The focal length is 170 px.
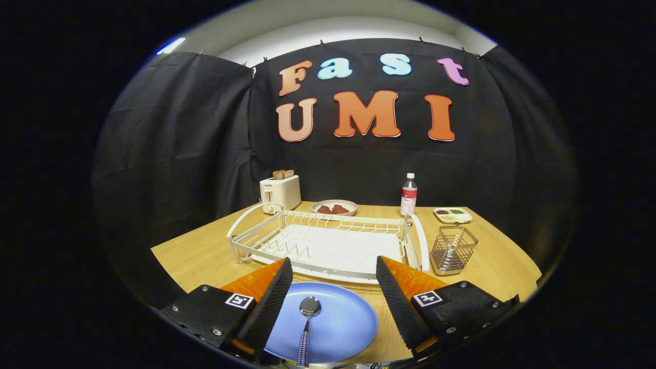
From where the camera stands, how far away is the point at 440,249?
289mm

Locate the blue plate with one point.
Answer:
(338, 328)

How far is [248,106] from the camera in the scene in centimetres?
107.7

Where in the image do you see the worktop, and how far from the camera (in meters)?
(205, 251), 0.362 meters

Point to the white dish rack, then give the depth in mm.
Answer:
(328,243), 436 mm

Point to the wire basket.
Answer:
[453,248]

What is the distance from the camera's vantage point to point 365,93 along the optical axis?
752 millimetres

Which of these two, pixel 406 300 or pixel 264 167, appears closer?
pixel 406 300

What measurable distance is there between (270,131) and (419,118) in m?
0.93

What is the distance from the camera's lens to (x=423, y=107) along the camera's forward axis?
67.0 cm

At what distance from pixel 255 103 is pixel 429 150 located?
48.65 inches

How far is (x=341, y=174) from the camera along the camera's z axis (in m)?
0.91

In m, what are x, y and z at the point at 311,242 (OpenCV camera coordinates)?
(-0.059, 0.162, 0.445)

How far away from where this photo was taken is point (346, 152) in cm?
87.1

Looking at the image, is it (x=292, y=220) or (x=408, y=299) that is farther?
(x=292, y=220)

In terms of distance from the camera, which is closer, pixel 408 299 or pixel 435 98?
pixel 408 299

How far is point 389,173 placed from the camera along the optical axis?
0.82 metres

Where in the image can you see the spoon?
(306, 323)

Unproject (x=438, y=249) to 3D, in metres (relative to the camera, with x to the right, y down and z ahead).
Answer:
(0.231, 0.146, 0.291)

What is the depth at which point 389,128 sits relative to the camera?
0.76m

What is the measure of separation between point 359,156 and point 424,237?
684mm

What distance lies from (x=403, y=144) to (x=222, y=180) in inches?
45.13
